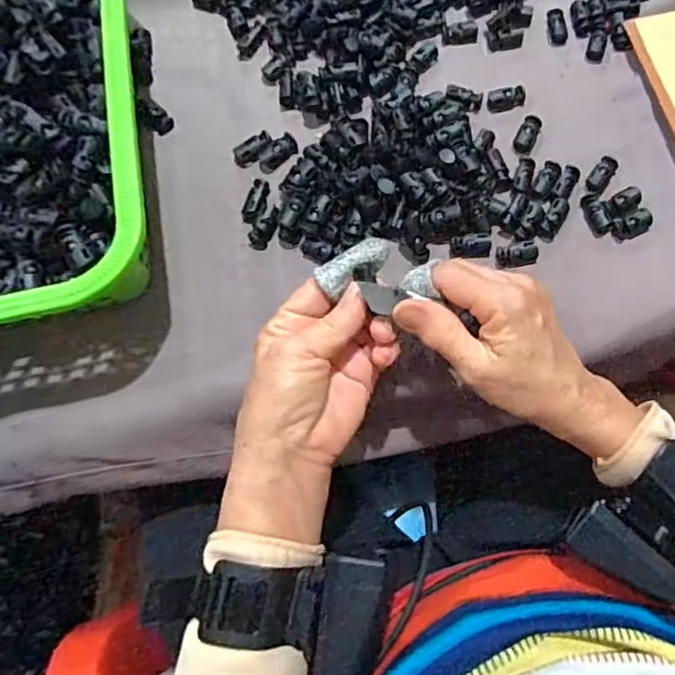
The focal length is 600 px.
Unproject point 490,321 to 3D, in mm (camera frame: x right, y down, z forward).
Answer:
(85, -10, 314)

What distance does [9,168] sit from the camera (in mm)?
373

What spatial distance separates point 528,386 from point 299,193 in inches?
7.73

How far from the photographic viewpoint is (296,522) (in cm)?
32.3

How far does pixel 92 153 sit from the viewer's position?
0.377 meters

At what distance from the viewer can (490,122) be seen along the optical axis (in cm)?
41.1

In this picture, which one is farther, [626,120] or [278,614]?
[626,120]

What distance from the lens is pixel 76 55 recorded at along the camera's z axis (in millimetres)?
399

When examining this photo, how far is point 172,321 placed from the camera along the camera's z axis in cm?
41.3

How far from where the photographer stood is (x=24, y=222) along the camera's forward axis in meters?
0.367

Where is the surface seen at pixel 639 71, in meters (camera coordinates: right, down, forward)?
(0.226, -0.201, 0.400)

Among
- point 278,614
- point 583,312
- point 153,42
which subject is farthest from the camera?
point 153,42

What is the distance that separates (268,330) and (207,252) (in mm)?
98

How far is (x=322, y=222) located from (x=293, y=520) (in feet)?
0.601

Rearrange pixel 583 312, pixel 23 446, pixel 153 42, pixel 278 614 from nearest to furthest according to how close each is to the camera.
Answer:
pixel 278 614 < pixel 583 312 < pixel 23 446 < pixel 153 42

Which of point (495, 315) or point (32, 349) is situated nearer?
point (495, 315)

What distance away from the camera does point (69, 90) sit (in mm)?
391

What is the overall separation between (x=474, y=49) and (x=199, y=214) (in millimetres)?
236

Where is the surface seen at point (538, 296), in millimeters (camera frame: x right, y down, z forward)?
(117, -24, 326)

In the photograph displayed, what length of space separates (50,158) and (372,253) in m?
0.185

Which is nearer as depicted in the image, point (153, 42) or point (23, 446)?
point (23, 446)

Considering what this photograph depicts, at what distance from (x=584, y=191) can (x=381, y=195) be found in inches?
5.55

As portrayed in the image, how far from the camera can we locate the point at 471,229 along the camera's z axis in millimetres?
385
